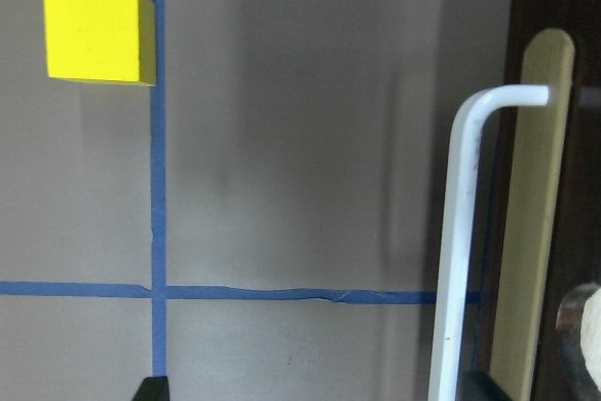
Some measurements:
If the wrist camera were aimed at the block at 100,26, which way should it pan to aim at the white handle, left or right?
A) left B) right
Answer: B) right
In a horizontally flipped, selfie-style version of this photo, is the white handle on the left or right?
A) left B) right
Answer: A) left
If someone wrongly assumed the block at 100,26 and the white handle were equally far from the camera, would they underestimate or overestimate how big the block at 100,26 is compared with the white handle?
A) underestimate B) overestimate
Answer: A) underestimate
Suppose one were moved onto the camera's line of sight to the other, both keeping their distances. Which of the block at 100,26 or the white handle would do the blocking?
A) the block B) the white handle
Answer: B) the white handle
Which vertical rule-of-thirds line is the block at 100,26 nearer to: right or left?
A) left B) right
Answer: A) left
